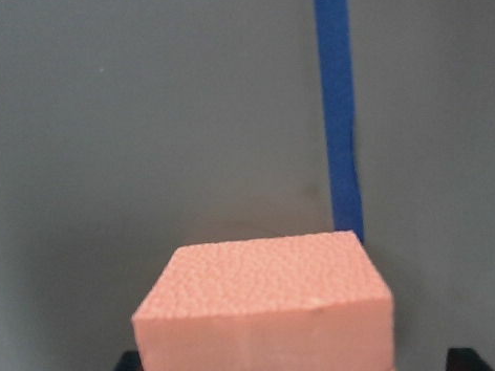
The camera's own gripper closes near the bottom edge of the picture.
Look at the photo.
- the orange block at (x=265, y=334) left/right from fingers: Left by 0.9 cm
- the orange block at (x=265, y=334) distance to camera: 11.4 cm
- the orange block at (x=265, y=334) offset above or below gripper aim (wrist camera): Up by 2.6 cm
